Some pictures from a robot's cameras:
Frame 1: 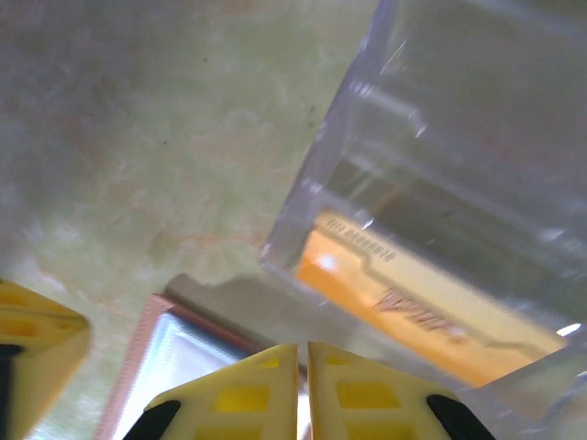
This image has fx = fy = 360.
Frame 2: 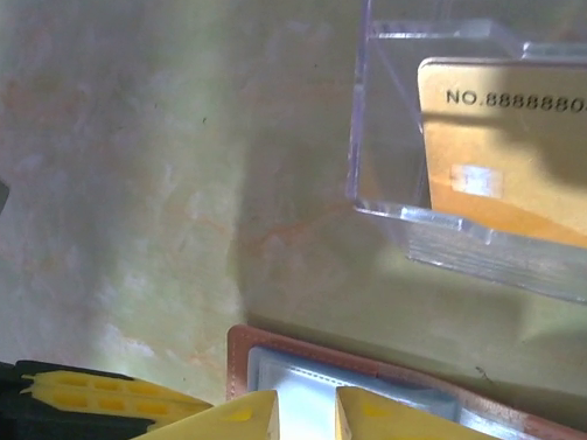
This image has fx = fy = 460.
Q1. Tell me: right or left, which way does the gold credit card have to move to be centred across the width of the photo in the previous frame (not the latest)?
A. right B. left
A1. B

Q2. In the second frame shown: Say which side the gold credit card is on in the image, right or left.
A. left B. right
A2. B

